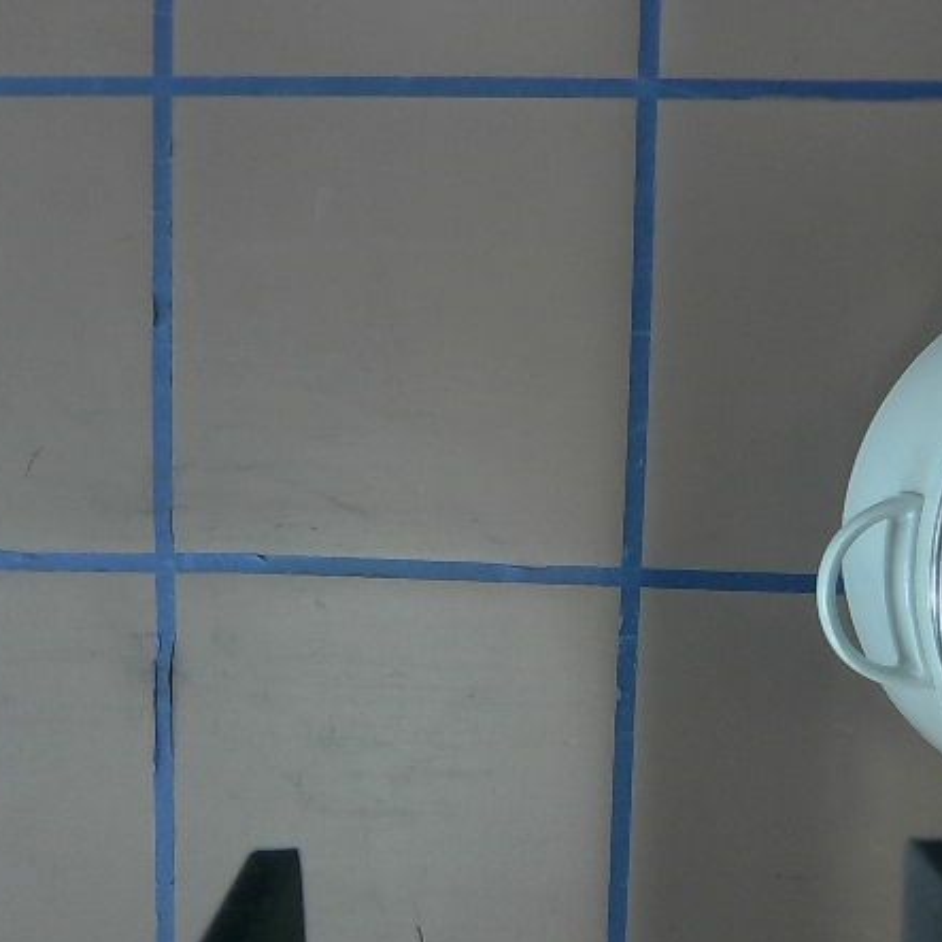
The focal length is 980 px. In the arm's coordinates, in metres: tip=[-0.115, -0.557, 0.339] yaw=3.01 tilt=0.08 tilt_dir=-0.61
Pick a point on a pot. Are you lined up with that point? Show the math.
Pot: pixel (904, 447)
Spot straight below the gripper: (588, 580)
Error right in the picture ~ 0.127 m
Error up in the picture ~ 0.066 m
Picture right, in the arm's axes = (cos(yaw), sin(yaw)) = (cos(3.01), sin(3.01)) = (-0.991, 0.131)
Picture up, in the arm's axes = (-sin(yaw), cos(yaw)) = (-0.131, -0.991)
Move = error right * picture right + error up * picture up = 0.127 * (-0.991, 0.131) + 0.066 * (-0.131, -0.991) = (-0.135, -0.049) m
New position = tip + move = (-0.115, -0.557) + (-0.135, -0.049) = (-0.250, -0.606) m
Distance to move = sqrt((-0.135)**2 + (-0.049)**2) = 0.144 m
Lined up (within 0.02 m)? 0.144 >= 0.02, so no
